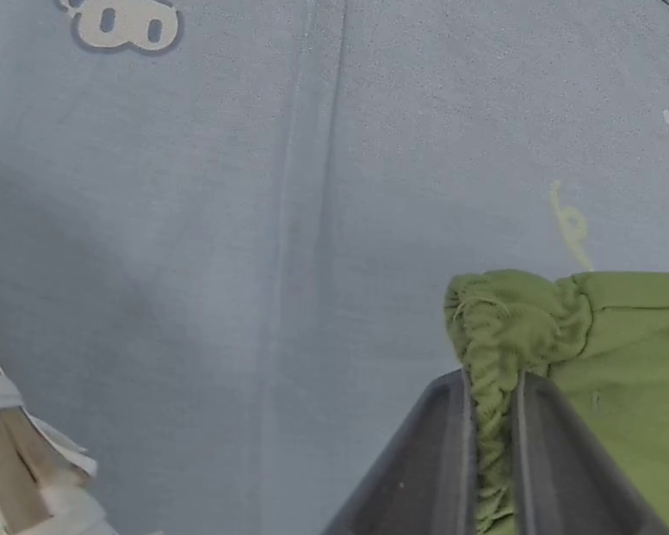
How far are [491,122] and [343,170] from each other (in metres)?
0.090

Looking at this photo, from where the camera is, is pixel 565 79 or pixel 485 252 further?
pixel 565 79

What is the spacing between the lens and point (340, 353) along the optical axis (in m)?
0.160

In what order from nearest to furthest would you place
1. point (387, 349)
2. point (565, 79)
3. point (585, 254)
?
point (387, 349)
point (585, 254)
point (565, 79)

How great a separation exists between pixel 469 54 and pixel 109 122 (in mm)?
180

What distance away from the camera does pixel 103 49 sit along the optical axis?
6.05 inches

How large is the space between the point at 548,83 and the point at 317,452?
0.780 ft

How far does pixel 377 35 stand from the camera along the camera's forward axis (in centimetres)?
19.9

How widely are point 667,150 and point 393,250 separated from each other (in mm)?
262

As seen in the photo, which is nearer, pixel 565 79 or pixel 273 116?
pixel 273 116

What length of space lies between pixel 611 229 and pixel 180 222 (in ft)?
0.722

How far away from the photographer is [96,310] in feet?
0.454

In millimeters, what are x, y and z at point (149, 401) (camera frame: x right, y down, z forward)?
(-55, 40, 138)

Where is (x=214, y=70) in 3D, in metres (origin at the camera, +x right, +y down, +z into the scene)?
(-0.050, -0.073, 0.167)

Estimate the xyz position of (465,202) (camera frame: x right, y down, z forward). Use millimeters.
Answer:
(57, -28, 193)

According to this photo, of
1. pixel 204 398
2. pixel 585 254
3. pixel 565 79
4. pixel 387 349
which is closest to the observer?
pixel 204 398

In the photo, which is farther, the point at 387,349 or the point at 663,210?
the point at 663,210

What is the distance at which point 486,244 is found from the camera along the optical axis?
191 millimetres

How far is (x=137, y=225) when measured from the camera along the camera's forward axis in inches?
5.80

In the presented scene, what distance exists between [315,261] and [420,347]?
0.050m

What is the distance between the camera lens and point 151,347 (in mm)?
141

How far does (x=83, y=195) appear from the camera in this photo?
0.470ft

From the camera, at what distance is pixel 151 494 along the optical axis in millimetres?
131
